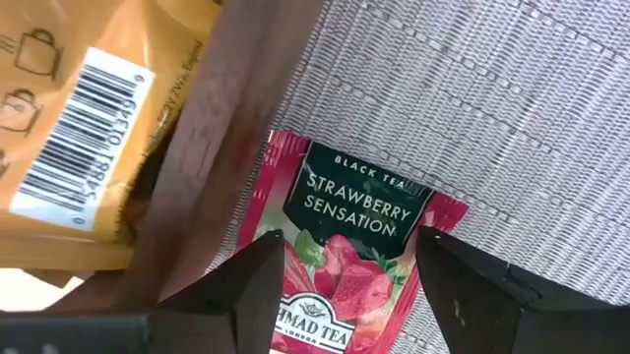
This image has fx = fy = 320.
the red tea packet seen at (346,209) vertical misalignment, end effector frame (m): 0.012 up
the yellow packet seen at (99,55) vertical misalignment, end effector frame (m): 0.057 up
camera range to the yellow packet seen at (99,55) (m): 0.051
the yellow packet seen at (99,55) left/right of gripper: left
